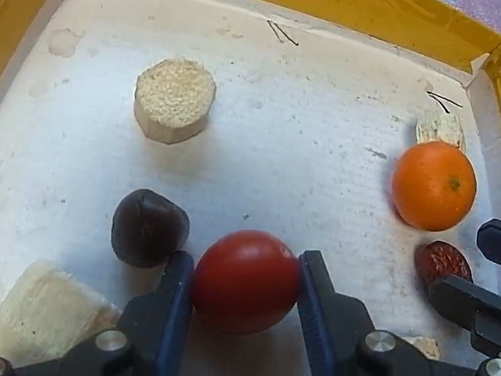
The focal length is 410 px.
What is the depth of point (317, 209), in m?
0.150
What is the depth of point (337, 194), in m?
0.155
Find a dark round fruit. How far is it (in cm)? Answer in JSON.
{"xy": [151, 228], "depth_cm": 11.1}
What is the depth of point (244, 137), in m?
0.157
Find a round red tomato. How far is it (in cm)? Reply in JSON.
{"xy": [247, 279], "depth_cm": 10.3}
